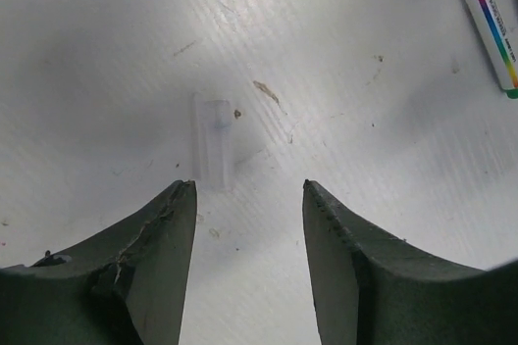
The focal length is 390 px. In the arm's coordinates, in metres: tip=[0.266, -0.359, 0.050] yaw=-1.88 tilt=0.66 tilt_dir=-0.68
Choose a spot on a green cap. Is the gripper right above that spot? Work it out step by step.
Green cap: at (517, 93)
Where the gripper would land: (231, 163)
Error right in the image ≈ 0.146 m
Error up in the image ≈ 0.030 m
Image right, in the arm's axes = (cos(yaw), sin(yaw)) = (cos(-1.88), sin(-1.88)) = (-0.304, -0.953)
Image up, in the arm's axes = (-sin(yaw), cos(yaw)) = (0.953, -0.304)
Move = error right × image right + error up × image up = 0.146 × (-0.304, -0.953) + 0.030 × (0.953, -0.304) = (-0.016, -0.148) m
New position = tip + move = (0.266, -0.359) + (-0.016, -0.148) = (0.250, -0.507) m
Length of the move = √((-0.016)² + (-0.148)²) = 0.149 m
Lined up (within 0.02 m)? 0.149 ≥ 0.02, so no
